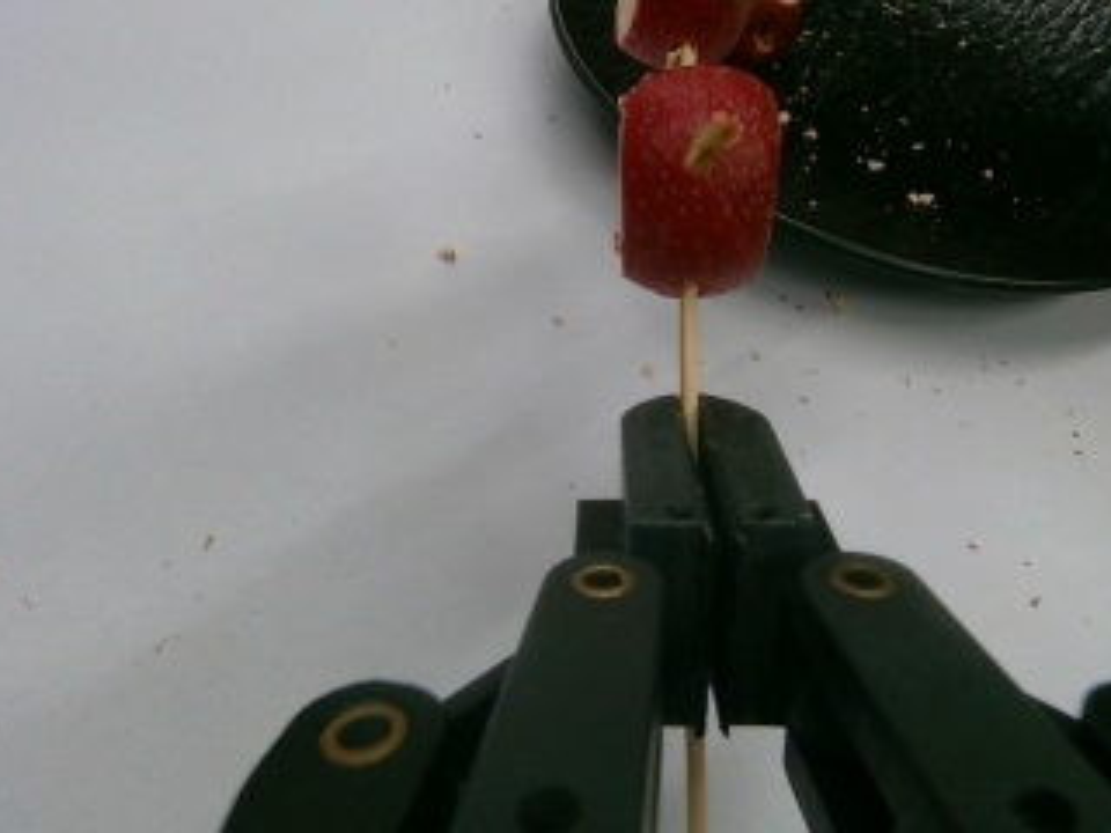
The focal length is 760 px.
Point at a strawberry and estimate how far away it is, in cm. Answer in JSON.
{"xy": [699, 112], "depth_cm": 8.2}
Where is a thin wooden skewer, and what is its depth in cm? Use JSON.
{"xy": [689, 289], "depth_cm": 9.1}
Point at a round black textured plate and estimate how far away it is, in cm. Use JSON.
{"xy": [1012, 164], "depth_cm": 22.2}
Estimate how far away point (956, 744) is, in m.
0.047
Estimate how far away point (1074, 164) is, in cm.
22.4
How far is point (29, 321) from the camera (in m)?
0.154
